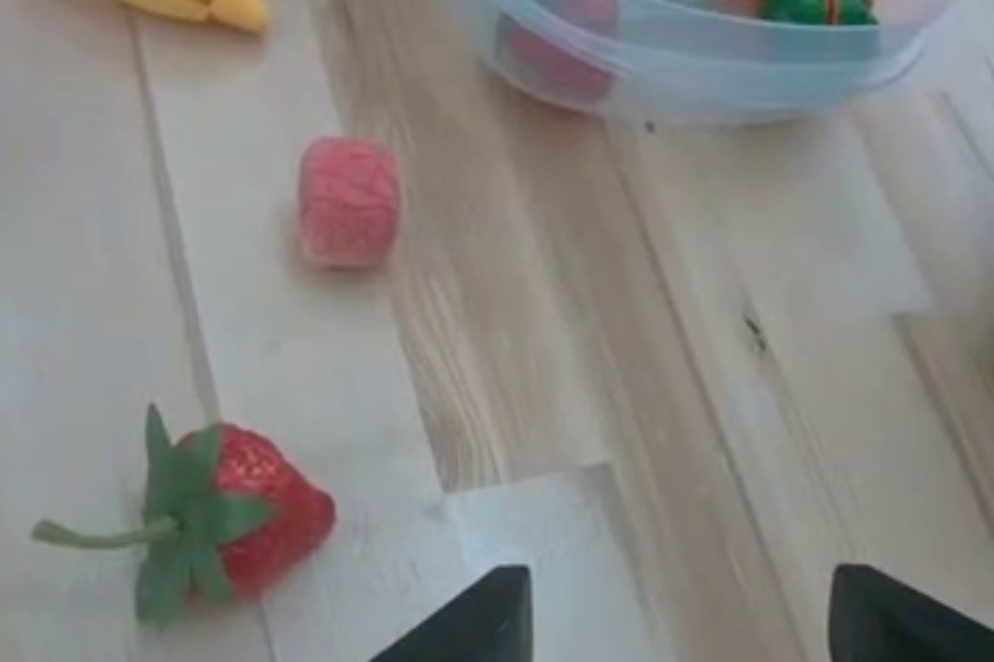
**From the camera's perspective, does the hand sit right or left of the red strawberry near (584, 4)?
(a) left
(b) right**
b

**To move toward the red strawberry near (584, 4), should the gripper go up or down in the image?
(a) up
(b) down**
a

